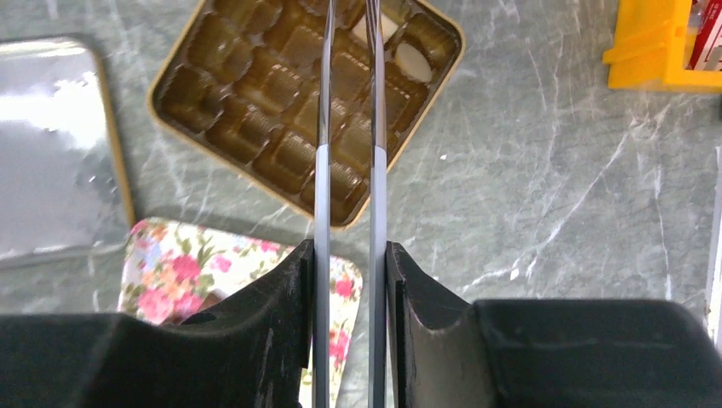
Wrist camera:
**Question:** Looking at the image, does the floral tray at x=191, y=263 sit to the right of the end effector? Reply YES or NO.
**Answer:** NO

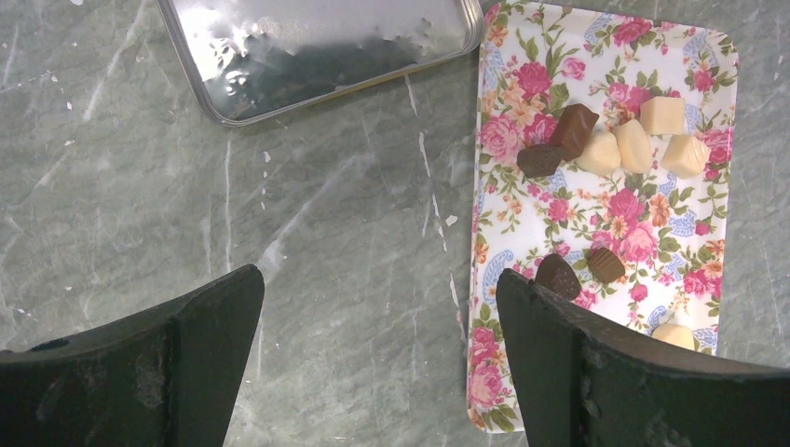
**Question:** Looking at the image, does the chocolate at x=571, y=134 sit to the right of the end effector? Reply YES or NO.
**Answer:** YES

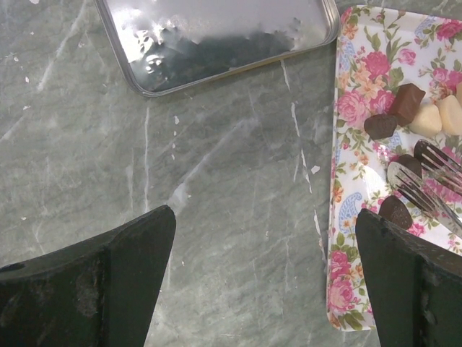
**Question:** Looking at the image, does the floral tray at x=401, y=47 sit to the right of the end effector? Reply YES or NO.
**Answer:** YES

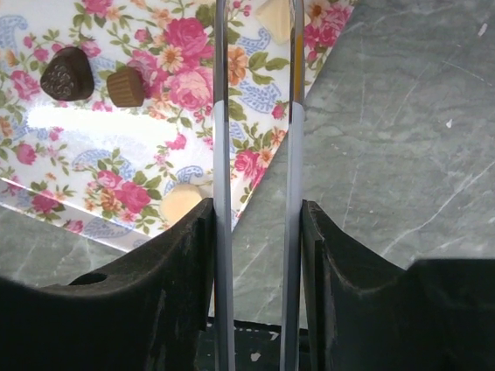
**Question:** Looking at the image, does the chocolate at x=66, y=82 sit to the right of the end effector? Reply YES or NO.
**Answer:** NO

